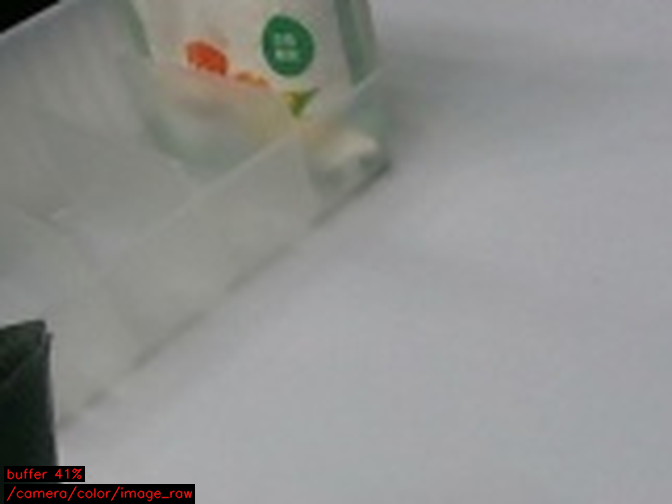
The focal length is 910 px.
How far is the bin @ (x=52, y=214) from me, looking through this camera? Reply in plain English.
The z-distance from the camera to the bin @ (x=52, y=214) is 45.1 cm.
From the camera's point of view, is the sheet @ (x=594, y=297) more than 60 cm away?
no
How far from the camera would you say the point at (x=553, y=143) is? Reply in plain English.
From the lens, the point at (x=553, y=143) is about 40.8 cm away.
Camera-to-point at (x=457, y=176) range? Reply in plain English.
In this image, the depth of the point at (x=457, y=176) is roughly 40.7 cm.
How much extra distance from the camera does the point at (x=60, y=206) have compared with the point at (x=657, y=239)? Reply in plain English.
Relative to the point at (x=657, y=239), the point at (x=60, y=206) is further back by 11.2 cm.
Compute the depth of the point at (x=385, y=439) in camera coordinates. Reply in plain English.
The point at (x=385, y=439) has a depth from the camera of 29.4 cm.
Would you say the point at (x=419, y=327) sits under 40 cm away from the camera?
yes
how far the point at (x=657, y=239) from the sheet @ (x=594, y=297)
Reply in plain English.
A string stretched from the point at (x=657, y=239) to the sheet @ (x=594, y=297) would measure 3.8 cm.
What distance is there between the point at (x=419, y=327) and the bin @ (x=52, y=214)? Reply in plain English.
Taking depth into account, the point at (x=419, y=327) and the bin @ (x=52, y=214) are 21.3 cm apart.
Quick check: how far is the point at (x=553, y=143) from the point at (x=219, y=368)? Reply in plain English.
Measured in 3D, the distance from the point at (x=553, y=143) to the point at (x=219, y=368) is 18.0 cm.
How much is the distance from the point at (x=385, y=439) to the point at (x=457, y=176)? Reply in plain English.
The distance of the point at (x=385, y=439) from the point at (x=457, y=176) is about 15.1 cm.
